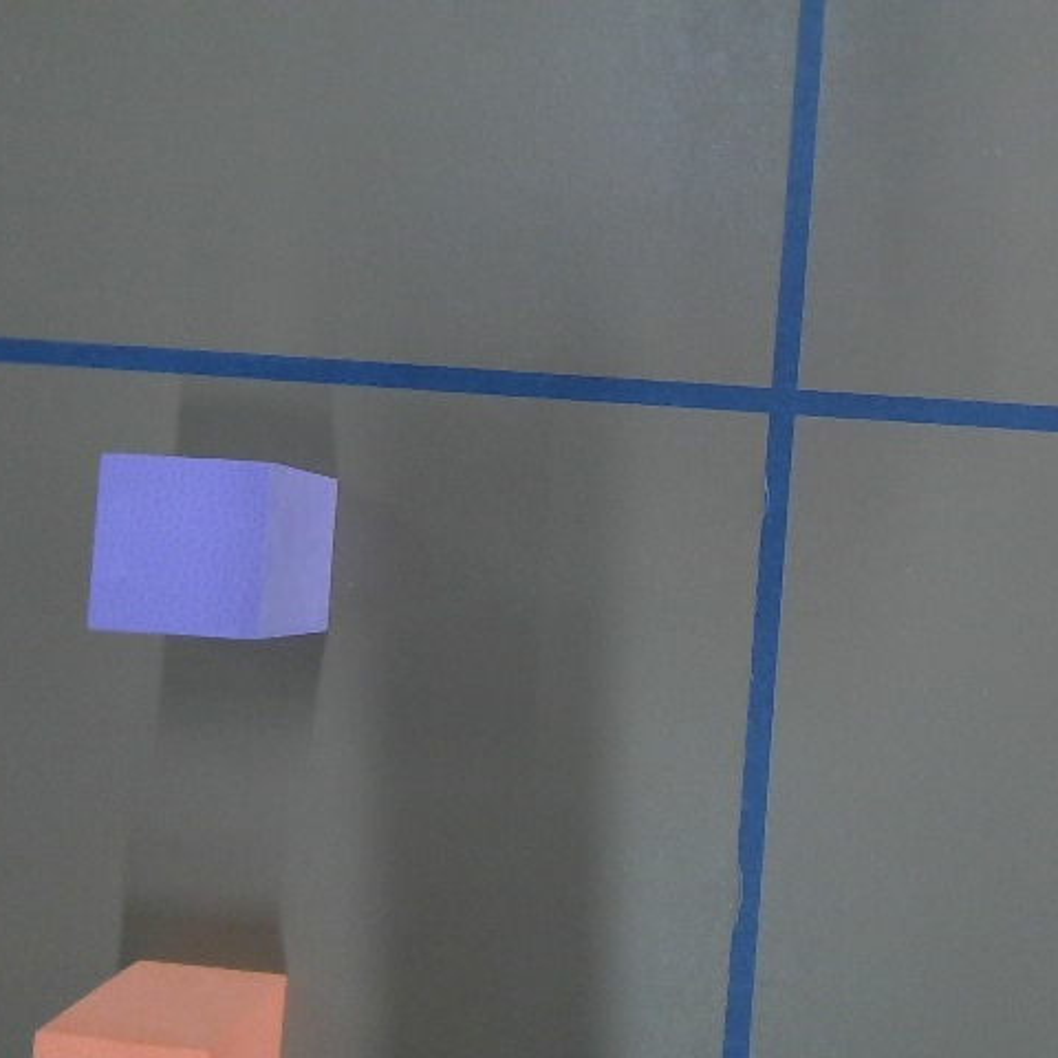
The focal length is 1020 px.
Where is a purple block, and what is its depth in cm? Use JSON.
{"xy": [214, 549], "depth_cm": 34.6}
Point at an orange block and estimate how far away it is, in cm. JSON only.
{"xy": [164, 1008], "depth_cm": 36.5}
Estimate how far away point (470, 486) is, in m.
0.406
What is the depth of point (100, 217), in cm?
41.4
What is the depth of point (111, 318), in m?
0.412
